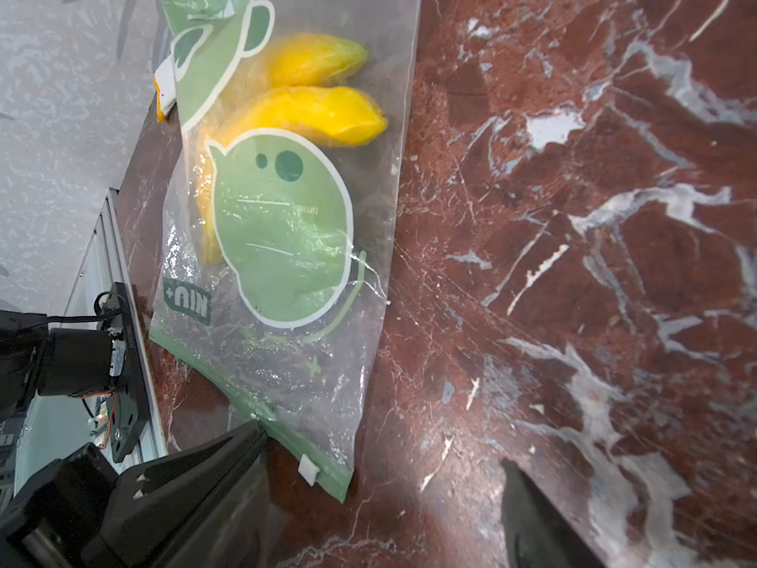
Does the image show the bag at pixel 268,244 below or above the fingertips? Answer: The bag at pixel 268,244 appears above the fingertips in the image.
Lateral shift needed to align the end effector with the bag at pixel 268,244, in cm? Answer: Roughly 6.8 centimetres to the left.
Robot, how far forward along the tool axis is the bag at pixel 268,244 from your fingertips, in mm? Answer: About 136 millimetres, forward only.
